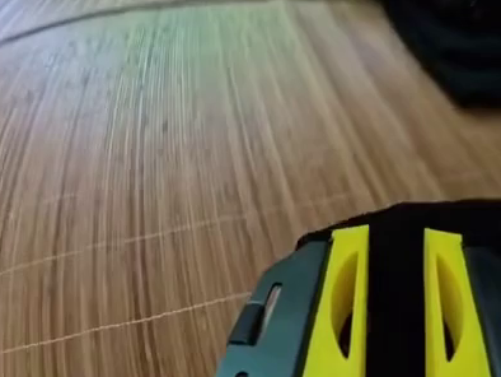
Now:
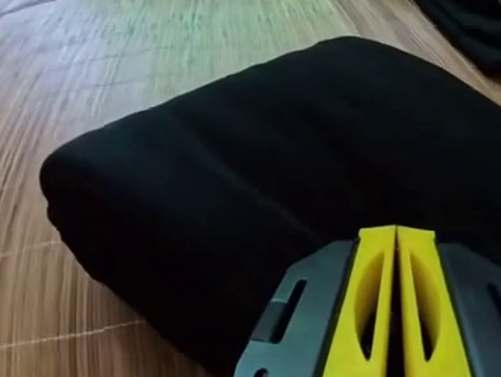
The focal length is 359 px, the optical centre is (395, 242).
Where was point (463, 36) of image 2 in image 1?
[437, 59]
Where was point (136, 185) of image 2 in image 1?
moved
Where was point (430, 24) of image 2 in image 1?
[401, 46]
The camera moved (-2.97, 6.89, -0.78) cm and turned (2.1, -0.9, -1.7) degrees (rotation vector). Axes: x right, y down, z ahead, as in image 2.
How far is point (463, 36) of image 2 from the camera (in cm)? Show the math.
In image 1: (437, 59)
Lens distortion: too large to triangulate
Depth by eye ≈ 46.9 cm
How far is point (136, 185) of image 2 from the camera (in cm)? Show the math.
In image 1: it moved, so can't triangulate
Depth by eye ≈ 12.7 cm
